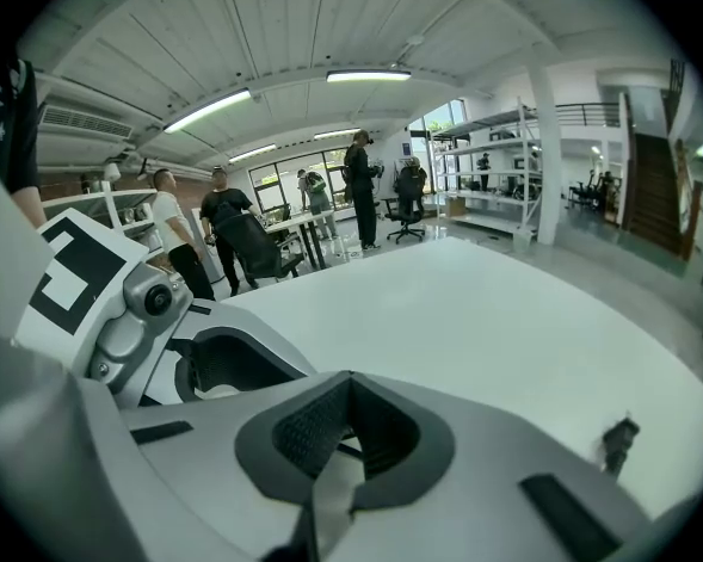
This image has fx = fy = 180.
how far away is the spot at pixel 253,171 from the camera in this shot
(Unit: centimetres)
466.6
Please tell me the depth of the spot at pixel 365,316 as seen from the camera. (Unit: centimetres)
24.0
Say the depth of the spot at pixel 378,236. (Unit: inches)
129.6
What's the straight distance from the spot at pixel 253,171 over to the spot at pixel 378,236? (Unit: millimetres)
4543
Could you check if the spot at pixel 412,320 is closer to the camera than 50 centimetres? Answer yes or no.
yes
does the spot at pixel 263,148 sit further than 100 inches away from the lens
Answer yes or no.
yes
